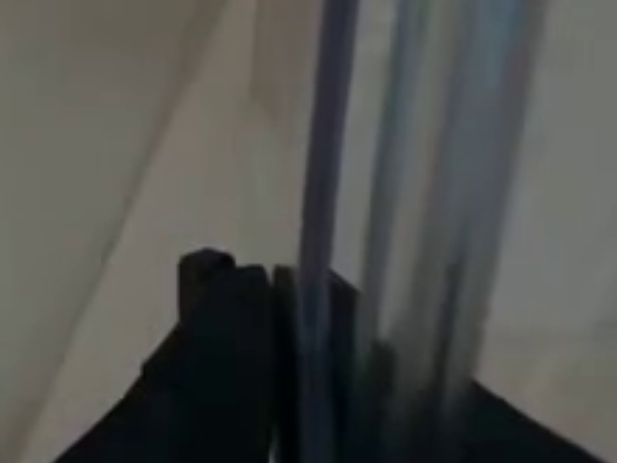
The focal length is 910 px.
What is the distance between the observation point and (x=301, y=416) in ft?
0.285

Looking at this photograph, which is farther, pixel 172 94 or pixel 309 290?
pixel 172 94

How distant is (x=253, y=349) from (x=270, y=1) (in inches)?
7.16

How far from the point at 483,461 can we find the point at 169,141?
0.199 metres

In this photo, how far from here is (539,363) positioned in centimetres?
30.6

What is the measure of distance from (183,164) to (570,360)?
0.468 feet

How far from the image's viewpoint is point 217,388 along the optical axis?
0.072 m

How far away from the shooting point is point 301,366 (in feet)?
0.281

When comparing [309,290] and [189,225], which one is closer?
[309,290]

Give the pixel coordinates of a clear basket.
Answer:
(472, 57)

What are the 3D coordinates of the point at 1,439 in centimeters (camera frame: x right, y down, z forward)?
(-9.2, 6.2, 27.0)

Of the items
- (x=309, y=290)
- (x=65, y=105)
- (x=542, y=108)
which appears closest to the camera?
(x=309, y=290)

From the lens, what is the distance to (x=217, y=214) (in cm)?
26.2

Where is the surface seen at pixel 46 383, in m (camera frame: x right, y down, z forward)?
(-0.078, 0.045, 0.267)

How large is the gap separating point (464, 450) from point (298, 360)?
0.023 meters

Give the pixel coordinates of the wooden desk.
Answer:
(107,1)

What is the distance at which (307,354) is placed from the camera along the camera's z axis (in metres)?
0.084

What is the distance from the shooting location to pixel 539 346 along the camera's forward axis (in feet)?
0.998

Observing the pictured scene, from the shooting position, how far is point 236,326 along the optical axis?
0.275 feet
